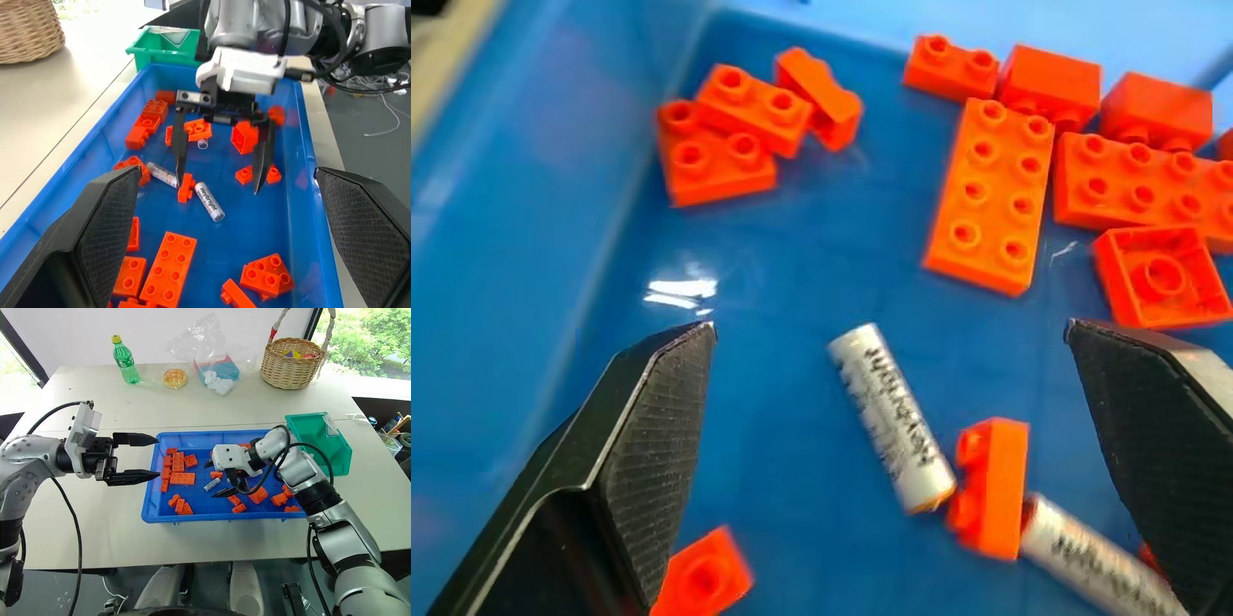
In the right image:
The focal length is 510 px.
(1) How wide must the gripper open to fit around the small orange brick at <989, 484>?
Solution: About 1.4 centimeters
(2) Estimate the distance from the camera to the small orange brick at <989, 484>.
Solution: About 11.9 centimeters
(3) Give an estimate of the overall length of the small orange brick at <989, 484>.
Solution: About 3.1 centimeters
